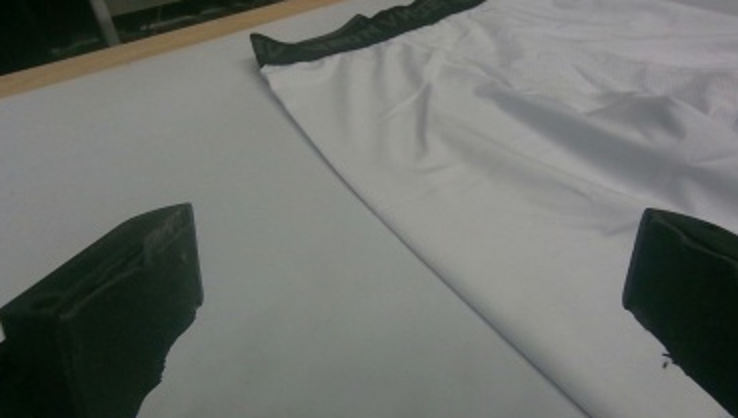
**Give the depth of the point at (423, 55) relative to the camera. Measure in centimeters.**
35.1 cm

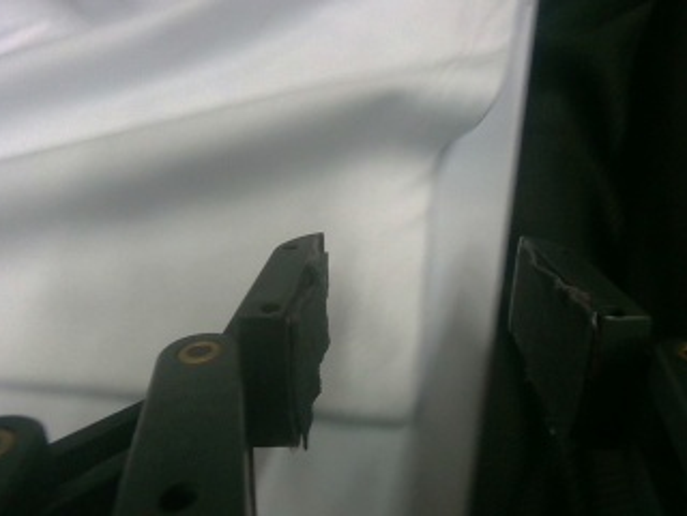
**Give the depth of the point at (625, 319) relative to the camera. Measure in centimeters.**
6.8 cm

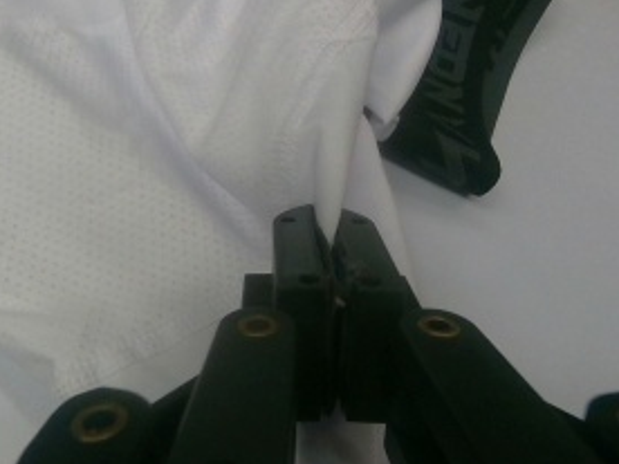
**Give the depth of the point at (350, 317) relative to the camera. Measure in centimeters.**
7.7 cm

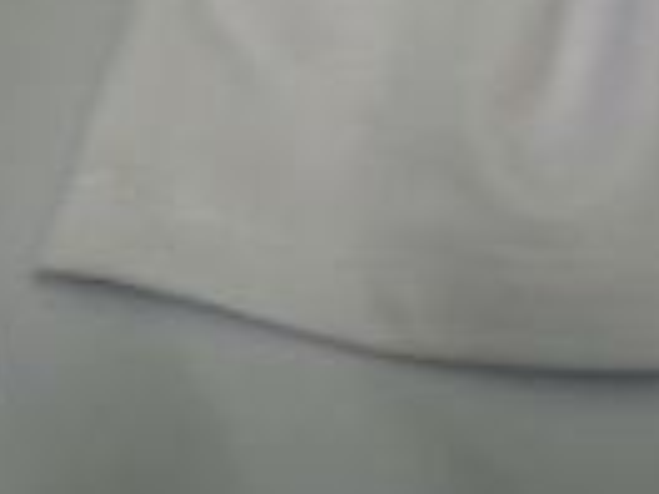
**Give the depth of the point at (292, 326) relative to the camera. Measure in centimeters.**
15.3 cm

